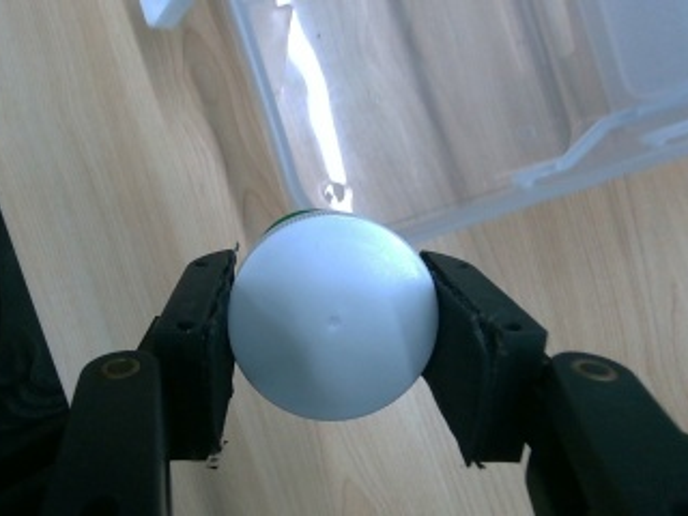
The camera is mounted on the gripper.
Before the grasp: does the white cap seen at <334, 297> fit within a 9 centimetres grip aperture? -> yep
